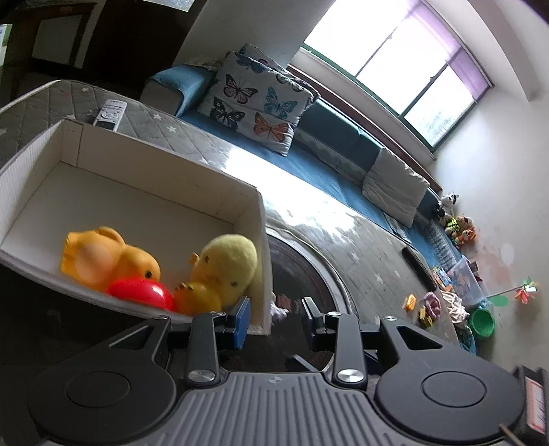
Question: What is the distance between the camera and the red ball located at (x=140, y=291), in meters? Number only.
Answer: 0.154

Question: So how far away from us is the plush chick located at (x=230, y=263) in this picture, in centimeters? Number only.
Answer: 19.6

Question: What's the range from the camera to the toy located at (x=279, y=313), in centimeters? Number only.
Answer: 27.0

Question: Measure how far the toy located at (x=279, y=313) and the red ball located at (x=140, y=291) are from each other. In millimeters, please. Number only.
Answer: 156

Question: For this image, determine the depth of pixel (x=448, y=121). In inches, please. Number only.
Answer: 89.6

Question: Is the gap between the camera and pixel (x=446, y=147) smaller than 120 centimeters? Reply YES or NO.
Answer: NO

